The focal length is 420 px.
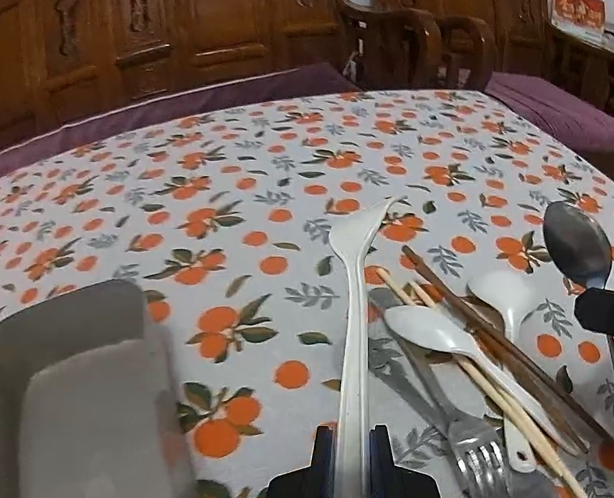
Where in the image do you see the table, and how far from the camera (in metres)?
(285, 170), 0.452 metres

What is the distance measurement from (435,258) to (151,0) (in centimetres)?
117.6

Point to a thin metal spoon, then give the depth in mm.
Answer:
(587, 252), 149 mm

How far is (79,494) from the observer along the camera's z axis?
18.3 centimetres

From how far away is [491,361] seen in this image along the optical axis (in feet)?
0.795

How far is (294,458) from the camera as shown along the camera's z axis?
0.203 m

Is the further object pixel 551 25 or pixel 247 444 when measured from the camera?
pixel 551 25

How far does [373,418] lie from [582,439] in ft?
0.431

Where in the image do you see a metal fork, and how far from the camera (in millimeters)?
(481, 458), 183 millimeters

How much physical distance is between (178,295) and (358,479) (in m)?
0.230

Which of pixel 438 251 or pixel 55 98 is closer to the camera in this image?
pixel 438 251

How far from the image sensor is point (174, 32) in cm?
108.3

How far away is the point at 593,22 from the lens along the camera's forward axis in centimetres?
126.2

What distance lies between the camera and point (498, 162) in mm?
472

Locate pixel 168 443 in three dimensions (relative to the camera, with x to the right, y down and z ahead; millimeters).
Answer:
(-81, 105, 210)

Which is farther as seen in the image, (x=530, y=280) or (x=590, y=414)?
(x=530, y=280)

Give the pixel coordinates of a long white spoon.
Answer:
(354, 348)

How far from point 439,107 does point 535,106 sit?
1.657 feet

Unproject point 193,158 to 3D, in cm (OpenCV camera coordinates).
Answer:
(-13.7, -11.2, 49.1)

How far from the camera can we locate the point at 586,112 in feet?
3.235

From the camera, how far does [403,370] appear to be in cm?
24.4
